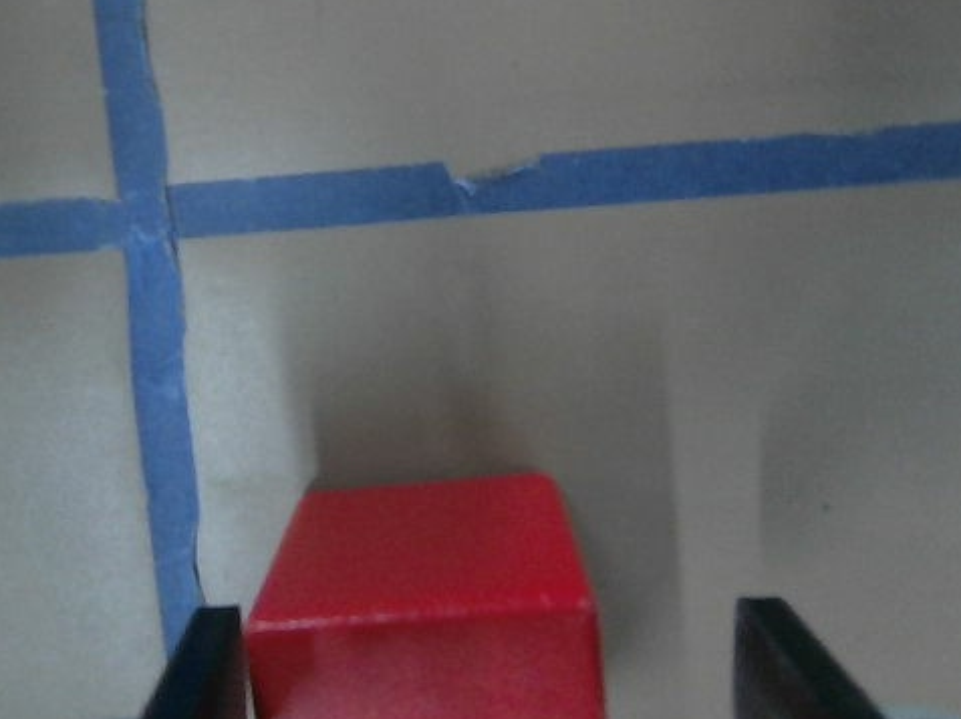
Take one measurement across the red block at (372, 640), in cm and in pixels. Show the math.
Real span ≈ 4.8 cm
Opposite edges: (249, 650), (594, 624)
Span in the image = √((594 − 249)² + (650 − 624)²) = 346 px
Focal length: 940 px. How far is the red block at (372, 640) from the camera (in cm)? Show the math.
Distance from the camera = focal length × real span ÷ span in the image = 940 × 4.8 ÷ 346 = 13.0 cm
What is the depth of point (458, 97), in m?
0.16
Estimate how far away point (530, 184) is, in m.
0.17
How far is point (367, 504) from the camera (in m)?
0.17
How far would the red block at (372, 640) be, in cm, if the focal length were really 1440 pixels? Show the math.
Distance from the camera = focal length × real span ÷ span in the image = 1440 × 4.8 ÷ 346 = 20.0 cm
